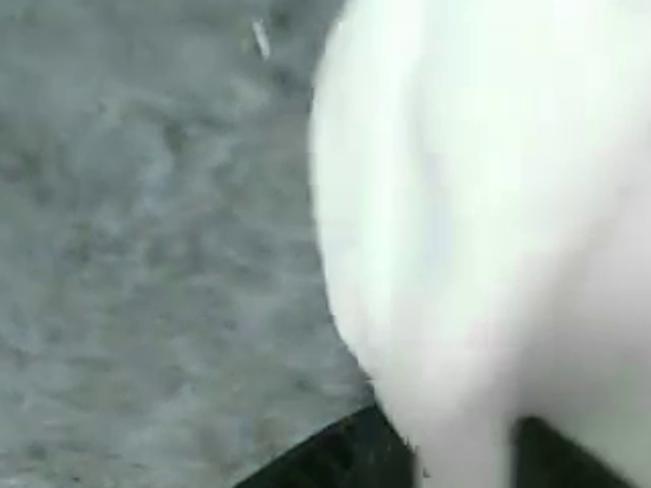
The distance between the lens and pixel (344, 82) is 8.9 cm.
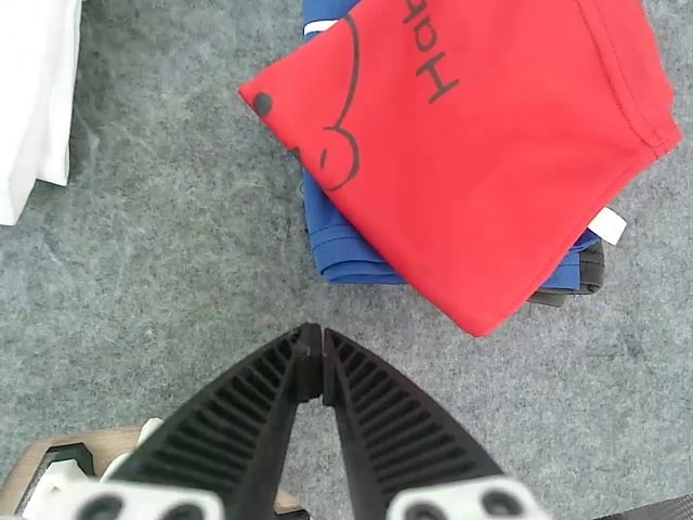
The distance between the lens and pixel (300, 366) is 11.9 cm.
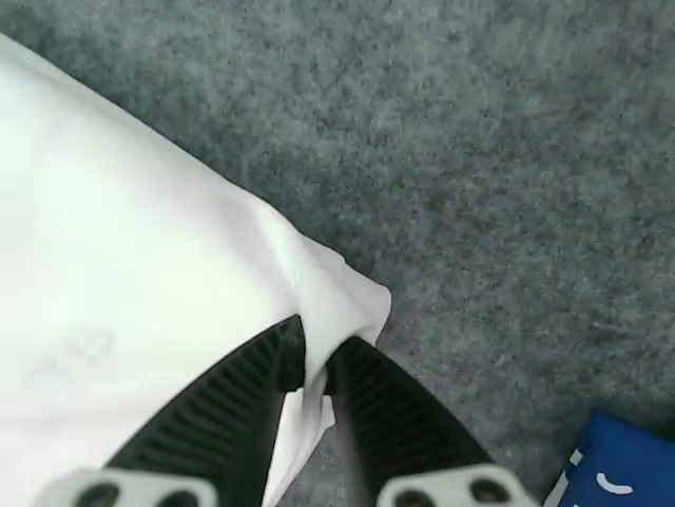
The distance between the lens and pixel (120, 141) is 12.7 cm.
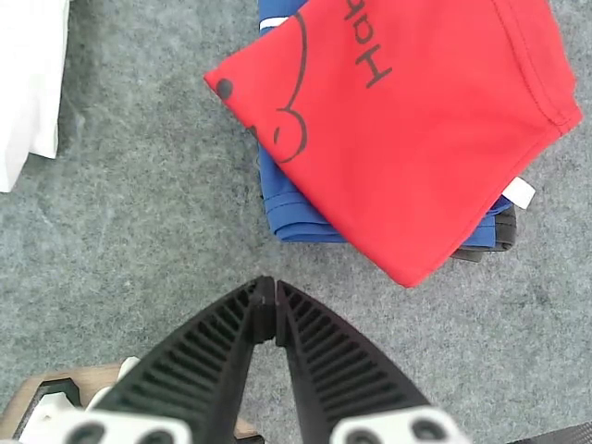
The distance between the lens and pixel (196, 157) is 23.3 cm.
